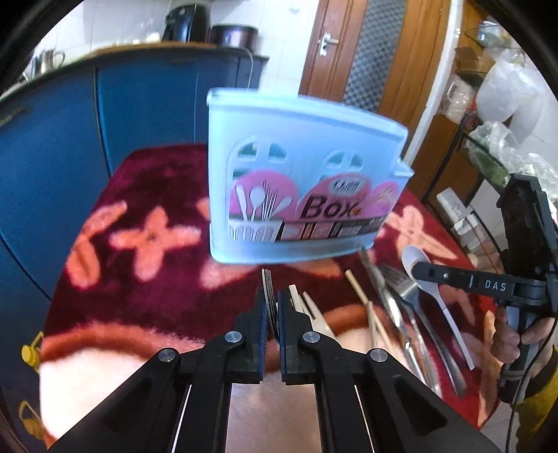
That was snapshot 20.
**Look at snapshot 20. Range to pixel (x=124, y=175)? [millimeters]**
272 millimetres

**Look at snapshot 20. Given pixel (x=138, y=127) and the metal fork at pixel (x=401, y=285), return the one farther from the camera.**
Pixel (x=138, y=127)

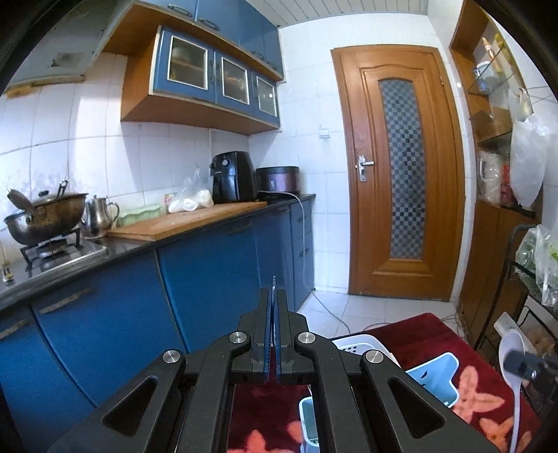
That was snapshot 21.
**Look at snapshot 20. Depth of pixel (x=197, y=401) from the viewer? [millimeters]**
45 millimetres

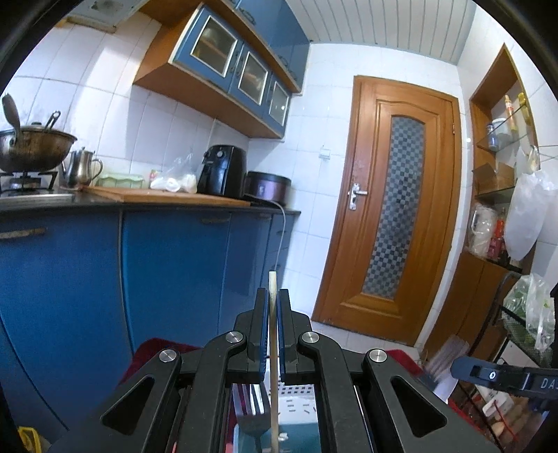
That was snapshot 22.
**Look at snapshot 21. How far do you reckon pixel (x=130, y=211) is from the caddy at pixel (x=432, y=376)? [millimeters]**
1091 millimetres

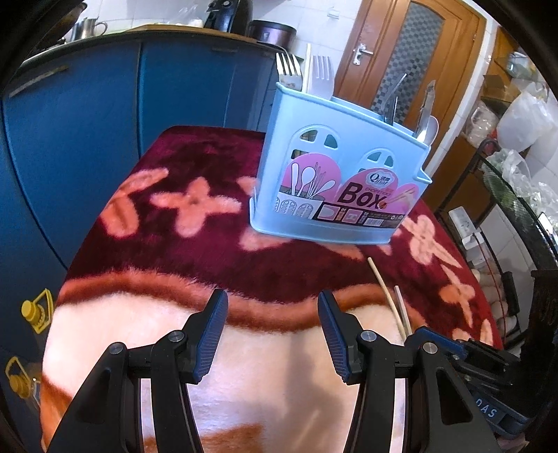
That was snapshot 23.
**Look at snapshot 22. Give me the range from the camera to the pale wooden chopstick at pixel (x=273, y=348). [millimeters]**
109 millimetres

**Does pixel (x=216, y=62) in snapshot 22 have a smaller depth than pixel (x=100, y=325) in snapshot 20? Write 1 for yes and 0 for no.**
0

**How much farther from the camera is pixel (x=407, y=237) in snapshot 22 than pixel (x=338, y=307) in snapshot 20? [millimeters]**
1071 millimetres

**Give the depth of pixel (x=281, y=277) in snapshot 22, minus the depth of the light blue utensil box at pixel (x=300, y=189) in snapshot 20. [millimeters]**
1426 millimetres

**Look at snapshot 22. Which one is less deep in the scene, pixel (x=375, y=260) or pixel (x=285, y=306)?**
Pixel (x=285, y=306)

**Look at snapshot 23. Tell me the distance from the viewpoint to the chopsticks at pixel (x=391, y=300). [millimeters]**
181 millimetres

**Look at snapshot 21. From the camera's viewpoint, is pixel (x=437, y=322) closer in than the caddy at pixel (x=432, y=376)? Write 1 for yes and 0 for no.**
0

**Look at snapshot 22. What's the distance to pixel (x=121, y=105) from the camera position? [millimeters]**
648 millimetres

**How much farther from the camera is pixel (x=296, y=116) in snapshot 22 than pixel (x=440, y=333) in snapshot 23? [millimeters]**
1303 millimetres

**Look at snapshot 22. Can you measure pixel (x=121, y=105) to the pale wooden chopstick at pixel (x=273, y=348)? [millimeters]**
1105 millimetres

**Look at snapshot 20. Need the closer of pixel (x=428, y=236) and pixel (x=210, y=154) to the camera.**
Pixel (x=210, y=154)

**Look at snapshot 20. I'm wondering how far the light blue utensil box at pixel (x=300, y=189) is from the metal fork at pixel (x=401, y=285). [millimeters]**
143 millimetres

